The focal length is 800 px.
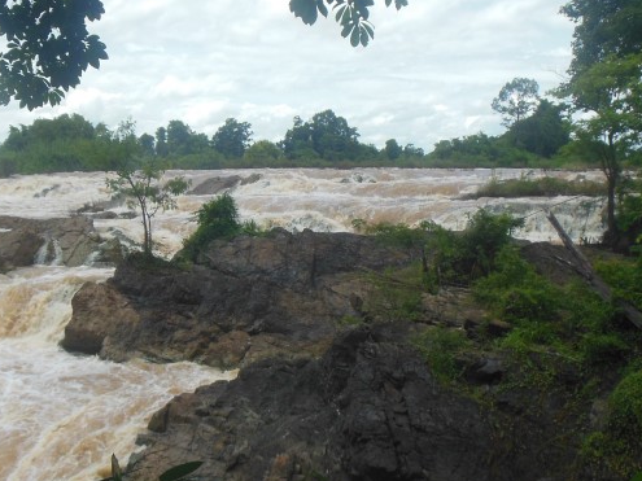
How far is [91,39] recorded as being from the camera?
11.8ft

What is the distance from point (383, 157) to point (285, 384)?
37.7 metres

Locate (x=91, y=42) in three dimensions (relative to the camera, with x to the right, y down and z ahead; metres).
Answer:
(-1.03, -0.89, 3.58)

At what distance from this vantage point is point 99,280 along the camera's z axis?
16613mm

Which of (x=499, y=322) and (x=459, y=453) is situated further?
(x=499, y=322)

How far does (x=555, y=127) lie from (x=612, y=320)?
1169 inches

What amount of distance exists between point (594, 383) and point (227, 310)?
7.94 metres

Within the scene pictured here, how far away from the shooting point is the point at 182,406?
10796 mm

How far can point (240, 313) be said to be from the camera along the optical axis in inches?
592

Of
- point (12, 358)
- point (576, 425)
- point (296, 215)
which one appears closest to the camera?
point (576, 425)

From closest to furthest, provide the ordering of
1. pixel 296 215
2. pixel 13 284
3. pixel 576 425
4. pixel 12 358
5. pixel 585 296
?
pixel 576 425, pixel 585 296, pixel 12 358, pixel 13 284, pixel 296 215

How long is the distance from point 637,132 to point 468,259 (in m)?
4.00

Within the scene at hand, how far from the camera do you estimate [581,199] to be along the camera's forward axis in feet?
63.3

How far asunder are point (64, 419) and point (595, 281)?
303 inches

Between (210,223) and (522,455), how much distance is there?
1207cm

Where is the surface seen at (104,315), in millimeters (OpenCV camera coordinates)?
(-4158, 1452, 15085)

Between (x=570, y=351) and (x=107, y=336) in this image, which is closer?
(x=570, y=351)

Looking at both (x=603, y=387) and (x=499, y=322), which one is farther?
(x=499, y=322)

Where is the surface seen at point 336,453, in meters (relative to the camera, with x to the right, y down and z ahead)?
(0.17, 2.37, 8.78)

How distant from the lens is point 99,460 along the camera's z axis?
10.4 m

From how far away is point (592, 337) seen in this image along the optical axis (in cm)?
917

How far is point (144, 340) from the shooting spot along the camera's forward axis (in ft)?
47.9

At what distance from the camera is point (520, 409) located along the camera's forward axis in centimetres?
872
